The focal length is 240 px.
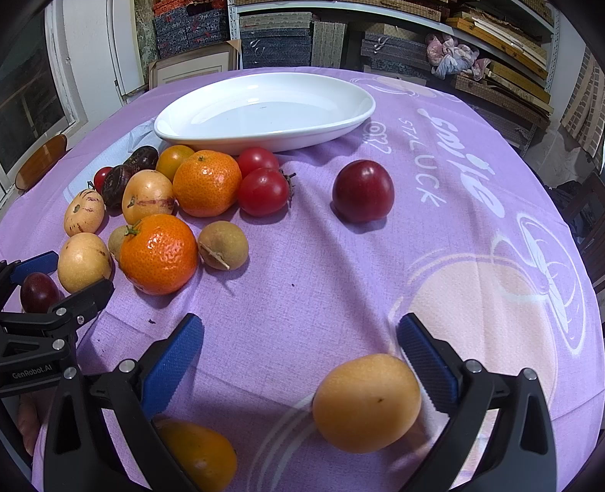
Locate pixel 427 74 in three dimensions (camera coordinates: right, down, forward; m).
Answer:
(0.676, -0.925, 0.882)

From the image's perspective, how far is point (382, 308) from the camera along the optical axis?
11.3 centimetres

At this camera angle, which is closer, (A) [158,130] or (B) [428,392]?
(B) [428,392]

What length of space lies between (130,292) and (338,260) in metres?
0.13

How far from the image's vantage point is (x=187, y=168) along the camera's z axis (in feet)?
0.44

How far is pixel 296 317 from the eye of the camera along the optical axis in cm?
11.6

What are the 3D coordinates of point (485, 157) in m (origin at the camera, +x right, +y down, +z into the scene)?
(0.261, -0.128, 0.243)

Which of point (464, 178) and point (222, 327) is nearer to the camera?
point (222, 327)

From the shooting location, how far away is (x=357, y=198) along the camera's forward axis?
13.7cm

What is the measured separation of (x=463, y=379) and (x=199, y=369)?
0.12m

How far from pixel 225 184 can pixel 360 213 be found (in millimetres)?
86

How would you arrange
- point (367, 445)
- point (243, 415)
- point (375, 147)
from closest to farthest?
point (367, 445), point (243, 415), point (375, 147)

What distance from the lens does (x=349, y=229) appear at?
5.80 inches

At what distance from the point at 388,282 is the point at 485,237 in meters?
0.10

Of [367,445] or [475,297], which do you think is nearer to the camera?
[367,445]

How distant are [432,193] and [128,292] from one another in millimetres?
241

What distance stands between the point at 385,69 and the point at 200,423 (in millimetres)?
1415

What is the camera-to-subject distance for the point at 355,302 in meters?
0.12

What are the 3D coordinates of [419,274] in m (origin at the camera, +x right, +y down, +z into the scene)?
(0.071, 0.017, 0.130)

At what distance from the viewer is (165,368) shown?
0.07 meters

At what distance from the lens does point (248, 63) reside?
1044 mm

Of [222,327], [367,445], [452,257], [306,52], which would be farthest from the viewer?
[306,52]

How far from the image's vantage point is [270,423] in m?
0.08
